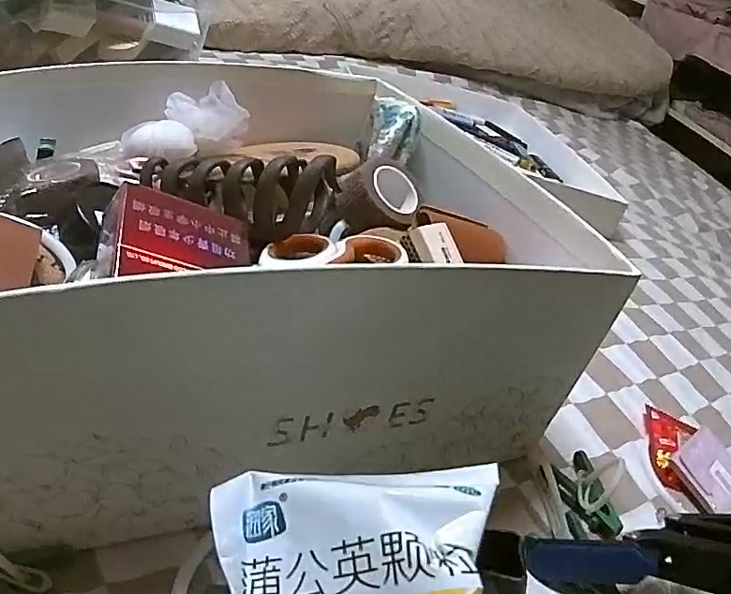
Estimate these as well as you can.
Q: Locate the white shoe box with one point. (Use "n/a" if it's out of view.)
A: <201, 299>
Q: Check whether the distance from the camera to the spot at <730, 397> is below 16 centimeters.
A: No.
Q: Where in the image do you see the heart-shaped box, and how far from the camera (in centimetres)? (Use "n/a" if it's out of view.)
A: n/a
